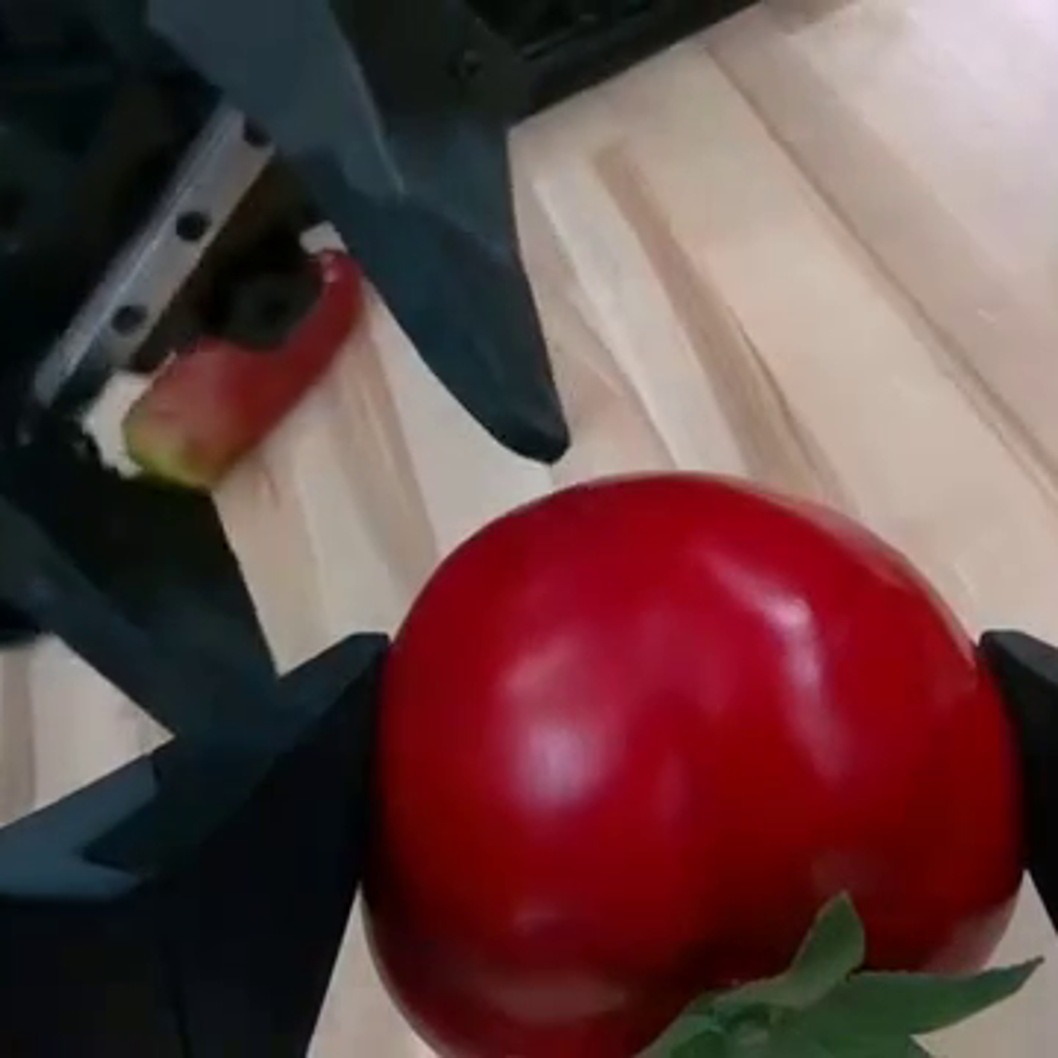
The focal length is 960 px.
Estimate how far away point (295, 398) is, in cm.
39.2
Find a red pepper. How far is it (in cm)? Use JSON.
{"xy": [227, 386], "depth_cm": 37.1}
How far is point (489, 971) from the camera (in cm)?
7.9
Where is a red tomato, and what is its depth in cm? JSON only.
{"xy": [697, 745], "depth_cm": 7.7}
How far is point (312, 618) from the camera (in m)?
0.335
